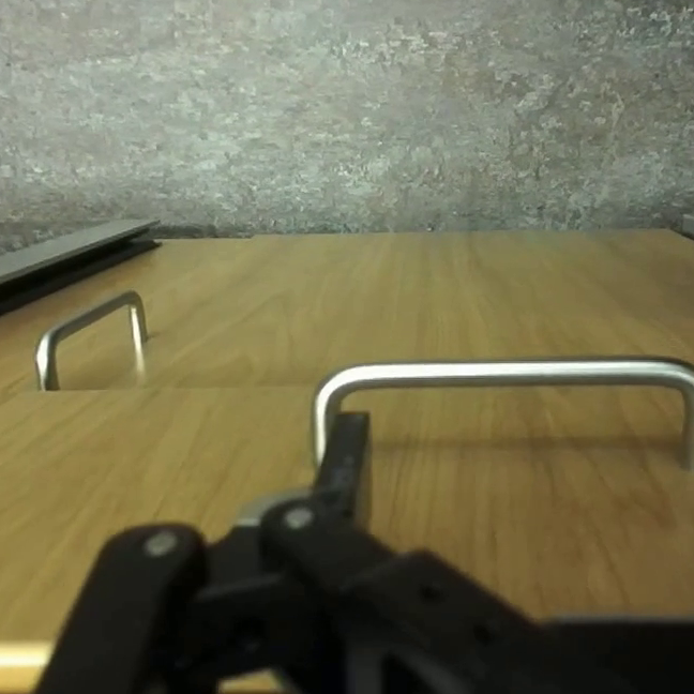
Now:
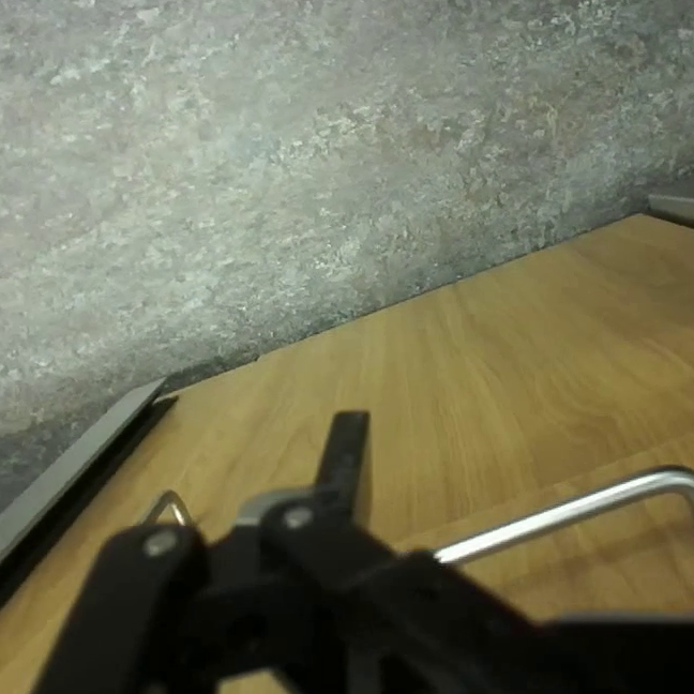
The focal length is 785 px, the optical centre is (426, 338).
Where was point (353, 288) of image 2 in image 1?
[367, 207]
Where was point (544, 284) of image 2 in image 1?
[559, 255]
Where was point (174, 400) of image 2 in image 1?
[156, 244]
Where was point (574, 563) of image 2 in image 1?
[540, 441]
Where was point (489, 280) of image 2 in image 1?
[505, 238]
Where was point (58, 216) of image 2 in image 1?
[104, 29]
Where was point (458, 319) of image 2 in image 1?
[465, 258]
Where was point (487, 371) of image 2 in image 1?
[483, 302]
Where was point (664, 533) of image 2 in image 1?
[640, 442]
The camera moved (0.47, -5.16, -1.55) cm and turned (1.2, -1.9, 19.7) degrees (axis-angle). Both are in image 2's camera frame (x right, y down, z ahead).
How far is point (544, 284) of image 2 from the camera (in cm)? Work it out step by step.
Same point in image 1: (559, 255)
Lens distortion: small
With the camera's turn undone = (559, 255) rotated by (-1.2, 1.9, -19.7) degrees = (552, 226)
Disparity in y = 226 - 284 = -58 px
Pixels from centre = 226 - 338 = -112 px
Depth = (focal length * move down - pixels from centre * move ahead) / disparity = (785 * (-5.16) - (-112) * (-1.55)) / (-58) = (-4050.6 - 173.6) / (-58) = -4224.2 / (-58) = 72.8 cm
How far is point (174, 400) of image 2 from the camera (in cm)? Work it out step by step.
Same point in image 1: (156, 244)
Lens distortion: small
With the camera's turn undone = (156, 244) rotated by (-1.2, 1.9, -19.7) degrees = (172, 352)
Disparity in y = 352 - 400 = -48 px
Pixels from centre = 352 - 338 = 14 px
Depth = (focal length * move down - pixels from centre * move ahead) / disparity = (785 * (-5.16) - 14 * (-1.55)) / (-48) = (-4050.6 - (-21.7)) / (-48) = -4028.9 / (-48) = 83.9 cm
